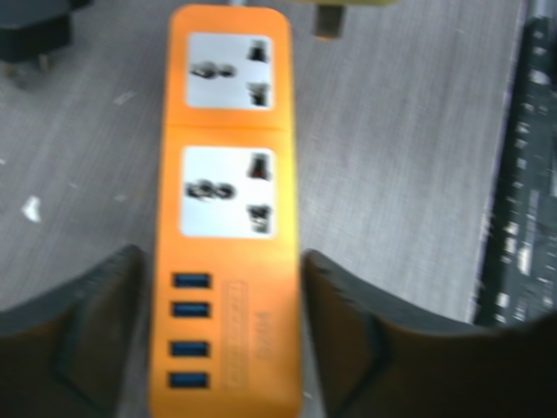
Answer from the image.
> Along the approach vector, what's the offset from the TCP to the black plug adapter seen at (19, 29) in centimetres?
5.8 centimetres
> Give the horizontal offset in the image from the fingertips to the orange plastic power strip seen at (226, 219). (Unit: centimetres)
Right: 0.2 centimetres
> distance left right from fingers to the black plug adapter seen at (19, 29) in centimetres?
Left: 7.5 centimetres
